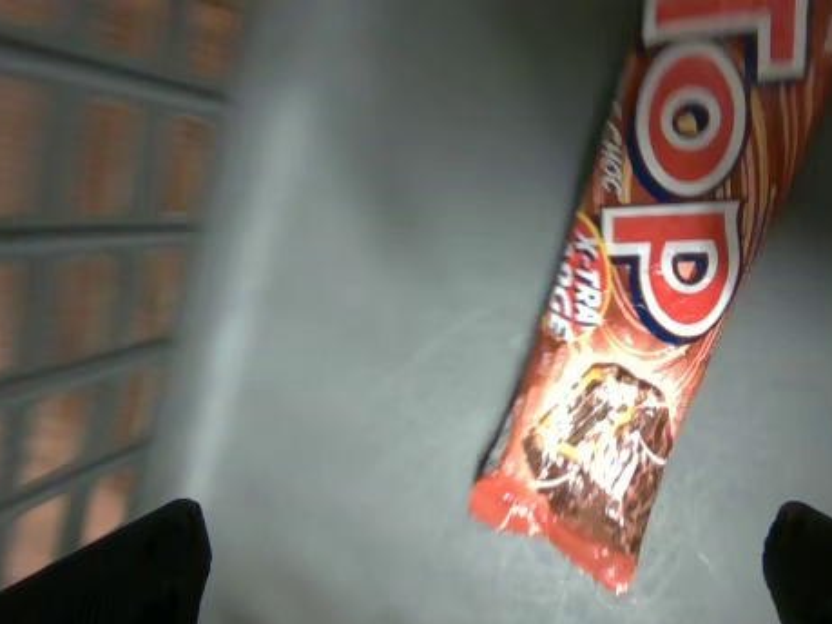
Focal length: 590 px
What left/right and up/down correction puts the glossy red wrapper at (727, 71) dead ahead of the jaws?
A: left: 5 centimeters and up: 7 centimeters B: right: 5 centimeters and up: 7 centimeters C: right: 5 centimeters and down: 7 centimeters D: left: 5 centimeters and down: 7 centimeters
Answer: B
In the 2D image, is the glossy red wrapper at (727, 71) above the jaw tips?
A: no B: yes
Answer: B
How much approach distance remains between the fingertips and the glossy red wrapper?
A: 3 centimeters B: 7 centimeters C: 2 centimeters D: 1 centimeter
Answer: B
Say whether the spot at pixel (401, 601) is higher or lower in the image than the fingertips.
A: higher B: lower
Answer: B
